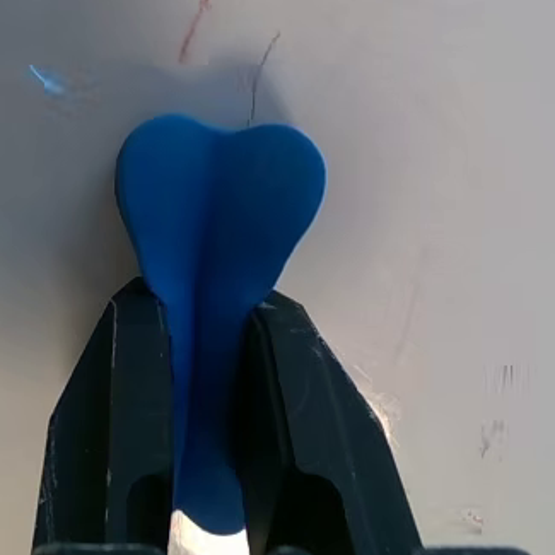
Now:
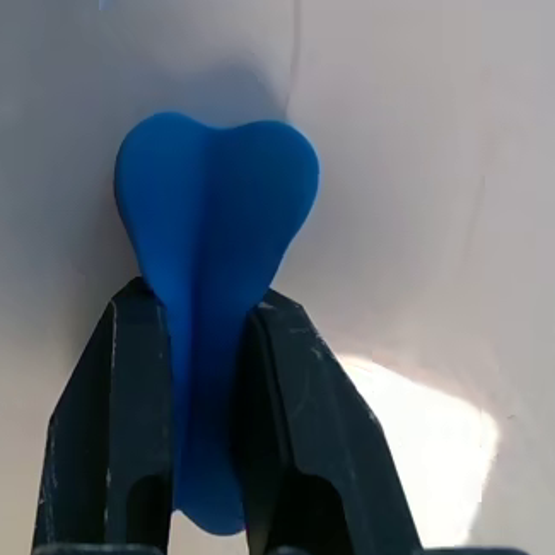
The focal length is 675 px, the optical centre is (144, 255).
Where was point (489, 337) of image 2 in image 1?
hidden
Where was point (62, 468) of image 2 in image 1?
on the gripper
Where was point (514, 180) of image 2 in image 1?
[416, 344]
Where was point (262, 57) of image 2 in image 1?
hidden
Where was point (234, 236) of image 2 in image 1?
moved
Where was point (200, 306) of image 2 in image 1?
moved
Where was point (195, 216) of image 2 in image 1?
moved
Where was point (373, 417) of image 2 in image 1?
on the gripper
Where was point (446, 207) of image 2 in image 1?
[356, 365]
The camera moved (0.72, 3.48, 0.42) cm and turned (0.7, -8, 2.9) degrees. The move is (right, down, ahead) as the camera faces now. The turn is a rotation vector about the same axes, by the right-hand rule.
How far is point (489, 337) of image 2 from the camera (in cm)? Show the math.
In image 1: hidden, so can't triangulate
Depth ≈ 15.1 cm
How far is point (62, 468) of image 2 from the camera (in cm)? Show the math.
In image 1: it moves with the camera, so can't triangulate
Depth ≈ 8.4 cm
